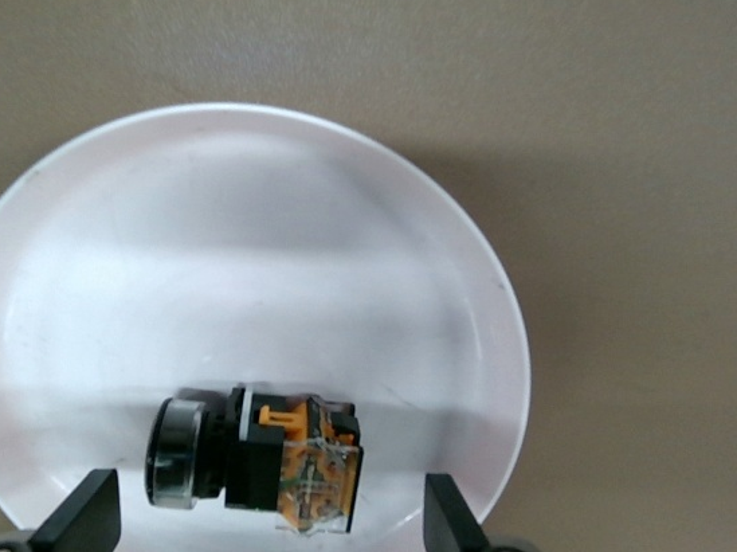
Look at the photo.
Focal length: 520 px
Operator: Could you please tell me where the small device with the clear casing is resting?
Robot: In the white round dish
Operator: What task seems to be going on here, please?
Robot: A gripper appears to be positioned to pick up a small electrical part.
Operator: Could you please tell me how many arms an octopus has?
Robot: An octopus has eight arms.
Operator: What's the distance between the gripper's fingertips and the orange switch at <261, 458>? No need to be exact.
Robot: about 1 centimeter
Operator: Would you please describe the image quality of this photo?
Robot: The photo is a little soft and grainy, with soft shadows and a pale glare on the shiny white surface.
